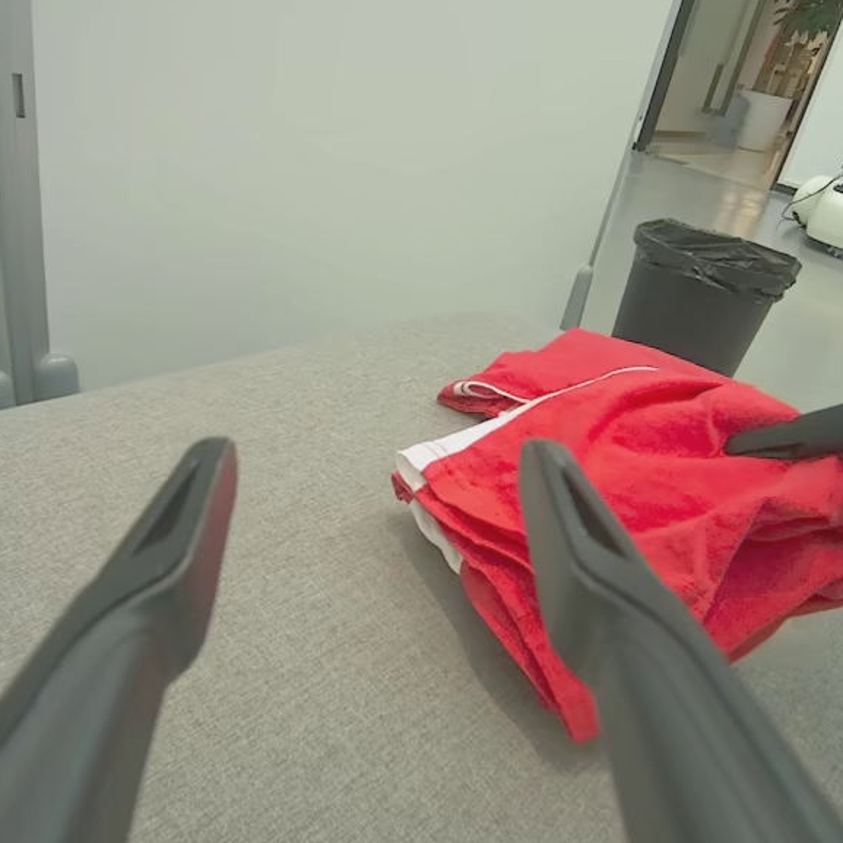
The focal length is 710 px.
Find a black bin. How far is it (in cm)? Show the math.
Position in the image: (704, 294)
Opposite edges: (630, 270), (765, 317)
Apparent size = √((765 - 630)² + (317 - 270)²) = 143 px
True size ≈ 23.8 cm
Depth = focal length · true size / apparent size = 710 · 23.8 / 143 = 118.2 cm
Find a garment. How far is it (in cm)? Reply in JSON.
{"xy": [661, 490], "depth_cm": 28.2}
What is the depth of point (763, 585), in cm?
26.9
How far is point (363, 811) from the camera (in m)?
0.231
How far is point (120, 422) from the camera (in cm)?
40.8
